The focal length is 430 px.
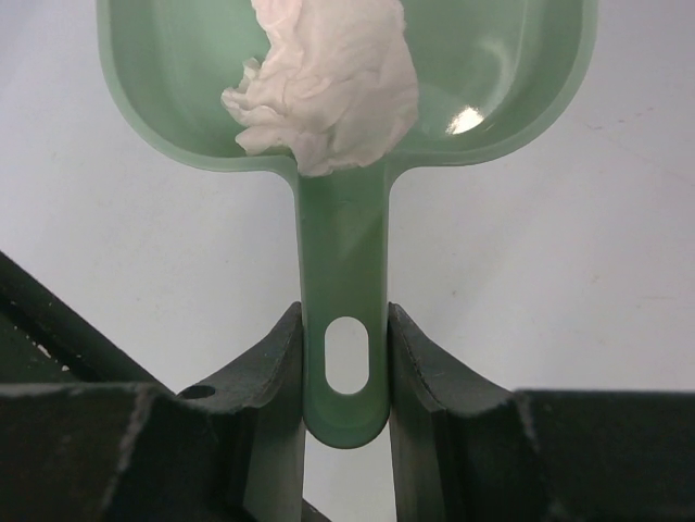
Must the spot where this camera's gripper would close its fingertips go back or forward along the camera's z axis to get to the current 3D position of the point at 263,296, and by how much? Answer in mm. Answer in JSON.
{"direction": "forward", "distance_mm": 217}

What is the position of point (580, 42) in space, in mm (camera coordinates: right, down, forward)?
(70, -65, 131)

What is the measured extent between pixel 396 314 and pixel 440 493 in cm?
7.0

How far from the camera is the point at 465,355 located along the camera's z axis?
1.148 ft

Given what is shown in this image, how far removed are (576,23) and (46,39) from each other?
0.458 m

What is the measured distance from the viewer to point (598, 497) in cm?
3.2

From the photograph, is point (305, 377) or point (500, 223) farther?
point (500, 223)

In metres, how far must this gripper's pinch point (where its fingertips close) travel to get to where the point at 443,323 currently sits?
0.221

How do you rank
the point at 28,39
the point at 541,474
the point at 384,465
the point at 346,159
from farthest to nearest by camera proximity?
the point at 28,39 > the point at 384,465 > the point at 346,159 > the point at 541,474

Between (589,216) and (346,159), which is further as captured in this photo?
(589,216)

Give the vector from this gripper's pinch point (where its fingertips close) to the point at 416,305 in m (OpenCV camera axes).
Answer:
(0.055, 0.023, 0.207)

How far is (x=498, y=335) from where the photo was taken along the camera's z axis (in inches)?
13.76

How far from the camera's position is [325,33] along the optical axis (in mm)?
129

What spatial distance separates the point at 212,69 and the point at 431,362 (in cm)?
11.8

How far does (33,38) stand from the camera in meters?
0.401

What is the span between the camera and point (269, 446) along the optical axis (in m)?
0.070

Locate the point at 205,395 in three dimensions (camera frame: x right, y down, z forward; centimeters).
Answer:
(-2.6, 2.4, 7.6)

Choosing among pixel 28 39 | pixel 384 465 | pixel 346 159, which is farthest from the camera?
pixel 28 39

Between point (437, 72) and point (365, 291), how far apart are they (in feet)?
0.251

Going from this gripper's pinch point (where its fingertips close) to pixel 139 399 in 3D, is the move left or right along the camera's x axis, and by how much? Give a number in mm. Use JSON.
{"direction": "left", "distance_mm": 17}

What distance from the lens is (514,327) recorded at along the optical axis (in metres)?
0.349

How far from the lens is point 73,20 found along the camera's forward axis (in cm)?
40.0

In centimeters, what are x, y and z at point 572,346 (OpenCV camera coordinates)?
(17.9, 7.2, 34.5)

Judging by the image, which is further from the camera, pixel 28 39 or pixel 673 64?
pixel 28 39

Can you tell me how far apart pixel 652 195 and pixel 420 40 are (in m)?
0.309

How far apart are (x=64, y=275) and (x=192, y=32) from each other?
322 millimetres

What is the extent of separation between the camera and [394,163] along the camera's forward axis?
123mm
